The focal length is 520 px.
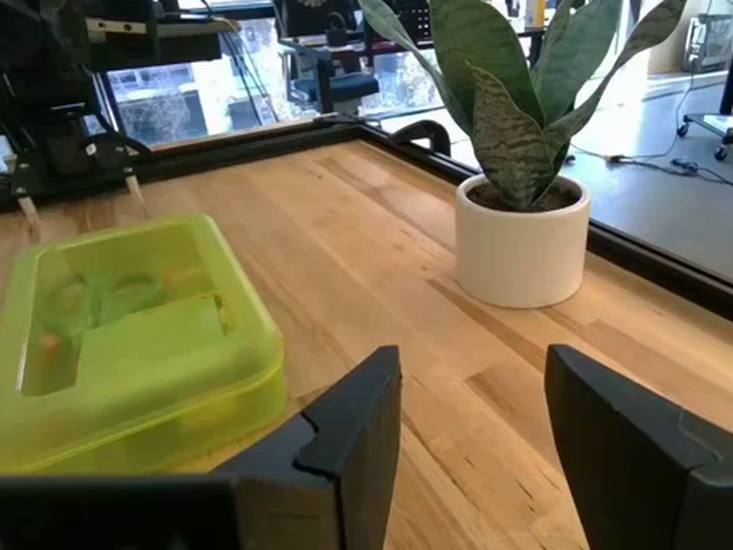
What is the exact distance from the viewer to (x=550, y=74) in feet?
1.075

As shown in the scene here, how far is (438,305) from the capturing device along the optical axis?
38.6 centimetres

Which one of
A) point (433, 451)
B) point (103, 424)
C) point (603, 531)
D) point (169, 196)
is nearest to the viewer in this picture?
point (603, 531)

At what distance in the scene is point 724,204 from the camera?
2607 mm

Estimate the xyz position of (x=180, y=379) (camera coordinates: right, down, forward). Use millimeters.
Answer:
(-86, 49, 255)

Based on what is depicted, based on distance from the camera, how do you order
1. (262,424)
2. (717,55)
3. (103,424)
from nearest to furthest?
(103,424)
(262,424)
(717,55)

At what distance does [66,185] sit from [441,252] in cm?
45.1

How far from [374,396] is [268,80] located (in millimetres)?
4068

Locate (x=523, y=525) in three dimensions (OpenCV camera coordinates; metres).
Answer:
(0.071, 0.112, 0.224)

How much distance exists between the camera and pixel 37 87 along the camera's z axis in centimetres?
57.6

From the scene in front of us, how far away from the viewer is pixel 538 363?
0.317 m

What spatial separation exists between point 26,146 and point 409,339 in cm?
51.6

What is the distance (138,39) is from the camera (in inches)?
20.03

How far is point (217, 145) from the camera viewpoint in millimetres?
783

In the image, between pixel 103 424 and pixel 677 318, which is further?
pixel 677 318

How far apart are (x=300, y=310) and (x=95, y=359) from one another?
135 mm

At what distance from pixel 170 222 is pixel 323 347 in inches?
6.36

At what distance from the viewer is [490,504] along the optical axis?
23.6 centimetres

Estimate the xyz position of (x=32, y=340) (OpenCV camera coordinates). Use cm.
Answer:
(-18.0, 3.6, 30.5)

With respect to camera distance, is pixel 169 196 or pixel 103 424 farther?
pixel 169 196

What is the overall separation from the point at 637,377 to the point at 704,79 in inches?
216.63

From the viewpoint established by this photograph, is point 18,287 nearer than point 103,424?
No

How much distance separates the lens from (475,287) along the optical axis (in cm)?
38.7
